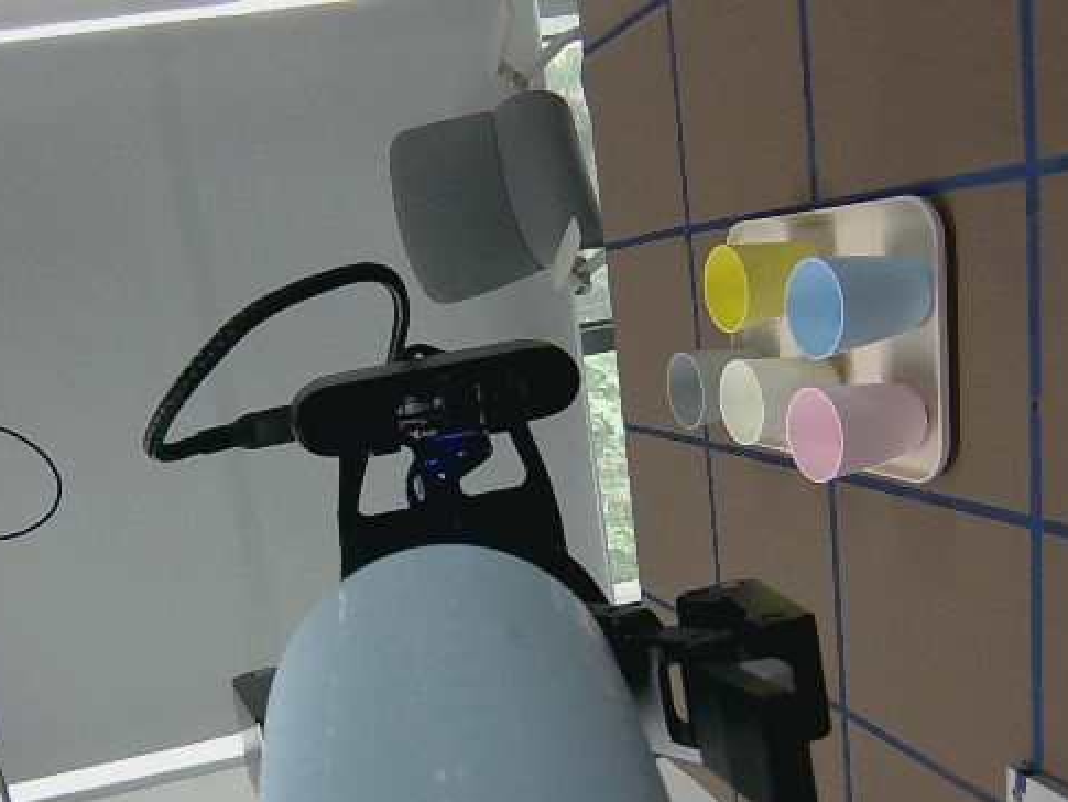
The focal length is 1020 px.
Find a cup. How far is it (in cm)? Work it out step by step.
Pixel: (848, 302)
Opposite edges: (856, 255), (863, 345)
Apparent size = sqrt((863 - 856)^2 + (345 - 255)^2) = 90 px
Actual size: about 6.7 cm
Distance from the camera = focal length * actual size / apparent size = 1020 * 6.7 / 90 = 75.9 cm
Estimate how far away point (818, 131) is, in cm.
85.5
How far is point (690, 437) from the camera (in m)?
1.20
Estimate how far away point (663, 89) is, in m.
1.08
